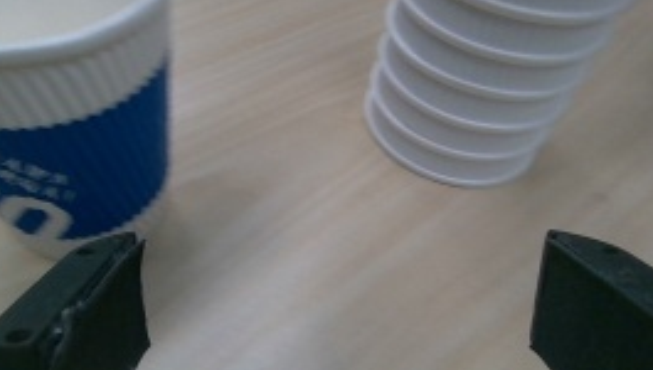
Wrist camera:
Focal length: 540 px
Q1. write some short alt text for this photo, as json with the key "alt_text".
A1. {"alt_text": "close-up of a blue and white cup and a white ribbed cup-like object on a pale wood-look surface, with dark gripper fingers at the bottom corners"}

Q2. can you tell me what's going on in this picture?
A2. a robot gripper's two dark fingers are pointed at a light wood-look surface with a blue and white cup on the left and a white ribbed cup-like object on the right.

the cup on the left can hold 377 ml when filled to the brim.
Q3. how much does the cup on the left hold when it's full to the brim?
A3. it holds 377 ml when filled to the brim.

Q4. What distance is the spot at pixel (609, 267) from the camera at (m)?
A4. Approximately 0.073 metres

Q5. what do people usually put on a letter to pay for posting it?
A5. a postage stamp

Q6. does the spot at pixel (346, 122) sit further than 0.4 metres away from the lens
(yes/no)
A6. No

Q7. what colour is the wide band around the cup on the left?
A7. the band around that cup is blue.

